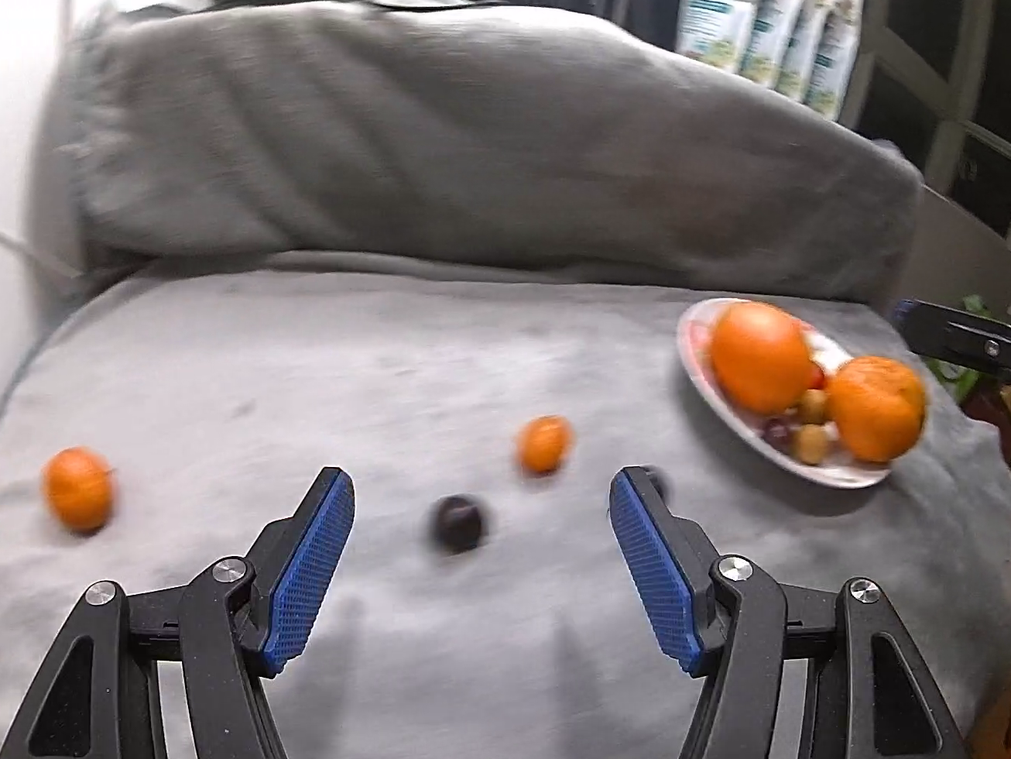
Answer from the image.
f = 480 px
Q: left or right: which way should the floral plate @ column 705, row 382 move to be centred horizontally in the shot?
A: left
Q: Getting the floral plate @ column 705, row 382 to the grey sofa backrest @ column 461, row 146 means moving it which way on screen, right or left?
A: left
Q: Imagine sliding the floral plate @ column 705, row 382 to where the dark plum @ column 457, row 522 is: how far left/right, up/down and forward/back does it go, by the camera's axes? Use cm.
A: left: 13.5 cm; down: 5.0 cm; back: 6.5 cm
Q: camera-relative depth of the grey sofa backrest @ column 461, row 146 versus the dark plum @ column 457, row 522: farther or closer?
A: farther
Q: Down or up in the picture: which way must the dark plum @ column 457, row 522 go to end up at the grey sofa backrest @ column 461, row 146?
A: up
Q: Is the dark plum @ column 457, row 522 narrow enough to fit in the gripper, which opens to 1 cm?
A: no
